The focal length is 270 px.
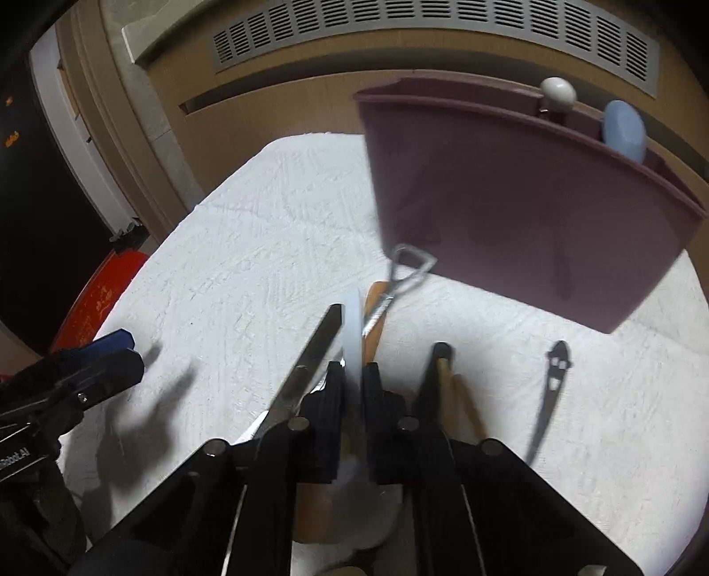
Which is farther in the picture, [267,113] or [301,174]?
[267,113]

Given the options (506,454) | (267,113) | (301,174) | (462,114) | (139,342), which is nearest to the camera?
(506,454)

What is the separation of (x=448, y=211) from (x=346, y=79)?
0.269 m

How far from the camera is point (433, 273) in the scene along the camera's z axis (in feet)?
0.544

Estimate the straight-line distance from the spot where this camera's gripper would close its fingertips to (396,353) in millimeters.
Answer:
26

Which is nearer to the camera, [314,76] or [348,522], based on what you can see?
[348,522]

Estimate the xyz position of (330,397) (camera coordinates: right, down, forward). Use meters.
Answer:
(-0.008, 0.035, 0.094)

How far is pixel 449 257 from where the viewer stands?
0.489 feet

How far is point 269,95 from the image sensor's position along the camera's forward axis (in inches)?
11.90

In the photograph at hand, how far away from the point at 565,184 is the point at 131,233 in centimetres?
192.6

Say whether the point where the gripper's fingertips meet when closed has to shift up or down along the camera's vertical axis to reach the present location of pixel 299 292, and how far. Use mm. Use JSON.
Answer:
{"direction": "up", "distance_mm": 42}

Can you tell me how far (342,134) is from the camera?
320 millimetres

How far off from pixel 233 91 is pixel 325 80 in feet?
0.583

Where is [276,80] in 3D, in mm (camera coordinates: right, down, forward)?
(-109, -315, 285)

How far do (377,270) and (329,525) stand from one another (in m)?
0.149

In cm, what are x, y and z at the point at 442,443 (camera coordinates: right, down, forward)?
(2.6, 4.2, 6.9)

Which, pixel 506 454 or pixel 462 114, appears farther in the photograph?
pixel 462 114

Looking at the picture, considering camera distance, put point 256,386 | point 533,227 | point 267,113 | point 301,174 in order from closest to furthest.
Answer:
1. point 533,227
2. point 256,386
3. point 301,174
4. point 267,113

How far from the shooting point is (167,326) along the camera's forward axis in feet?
0.580

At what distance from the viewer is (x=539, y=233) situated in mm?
103

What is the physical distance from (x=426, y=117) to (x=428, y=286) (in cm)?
9.8

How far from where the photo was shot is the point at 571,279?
0.359ft

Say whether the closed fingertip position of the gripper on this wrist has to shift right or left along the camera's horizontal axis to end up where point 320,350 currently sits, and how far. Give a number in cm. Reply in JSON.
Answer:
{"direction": "left", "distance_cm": 1.9}

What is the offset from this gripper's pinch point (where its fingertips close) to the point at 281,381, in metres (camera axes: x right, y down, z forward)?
(-0.040, 0.007, 0.011)

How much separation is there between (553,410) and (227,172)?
605 millimetres

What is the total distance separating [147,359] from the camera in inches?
6.37

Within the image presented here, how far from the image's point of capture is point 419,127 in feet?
0.315
